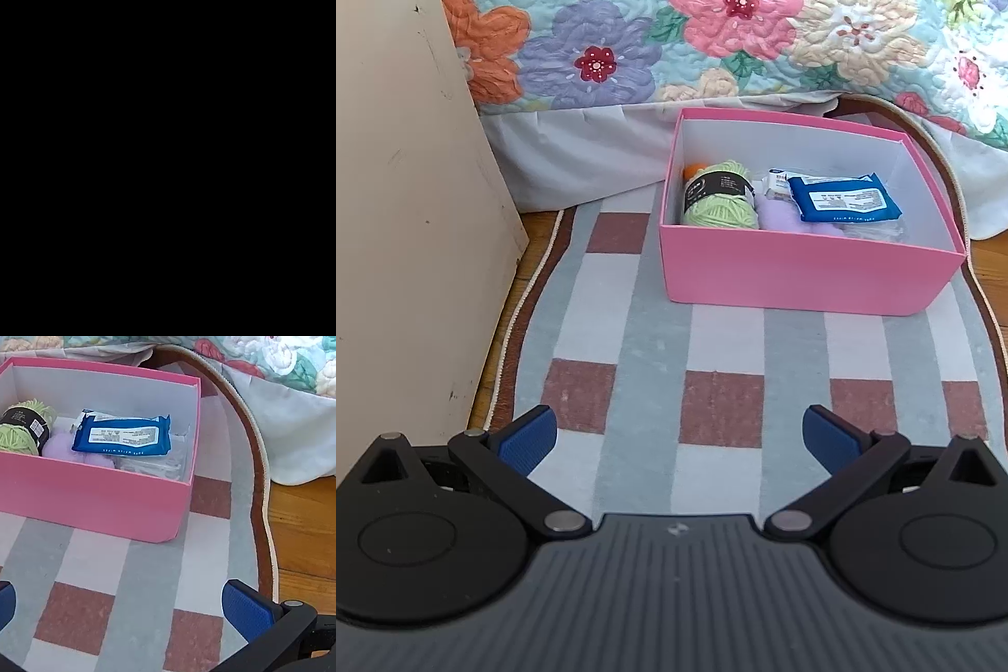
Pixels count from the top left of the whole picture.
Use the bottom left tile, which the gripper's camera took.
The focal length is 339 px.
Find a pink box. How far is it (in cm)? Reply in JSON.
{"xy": [75, 502], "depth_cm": 36.3}
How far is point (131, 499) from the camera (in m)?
0.338
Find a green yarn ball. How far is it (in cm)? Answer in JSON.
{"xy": [10, 436], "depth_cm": 39.6}
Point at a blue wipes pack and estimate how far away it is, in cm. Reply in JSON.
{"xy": [124, 434], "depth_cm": 43.3}
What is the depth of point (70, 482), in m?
0.338
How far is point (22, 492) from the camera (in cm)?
37.1
